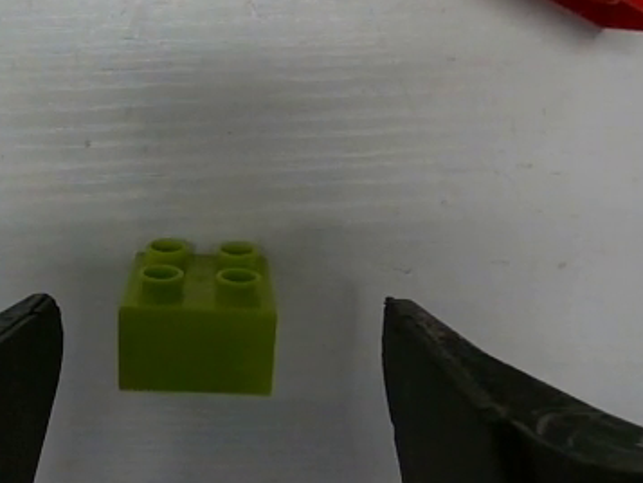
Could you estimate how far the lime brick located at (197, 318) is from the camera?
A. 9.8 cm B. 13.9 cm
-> B
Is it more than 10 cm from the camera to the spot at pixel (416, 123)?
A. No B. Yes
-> B
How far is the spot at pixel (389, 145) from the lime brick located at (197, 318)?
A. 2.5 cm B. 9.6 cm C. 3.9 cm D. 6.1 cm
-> D
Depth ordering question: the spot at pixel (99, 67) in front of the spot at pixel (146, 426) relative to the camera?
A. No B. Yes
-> B
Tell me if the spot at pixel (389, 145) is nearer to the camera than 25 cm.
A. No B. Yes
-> B
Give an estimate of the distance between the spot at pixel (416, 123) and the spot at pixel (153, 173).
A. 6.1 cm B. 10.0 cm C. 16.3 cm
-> A
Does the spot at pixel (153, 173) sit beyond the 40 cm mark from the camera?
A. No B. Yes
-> A
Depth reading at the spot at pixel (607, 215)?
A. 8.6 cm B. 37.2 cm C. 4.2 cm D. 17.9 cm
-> D
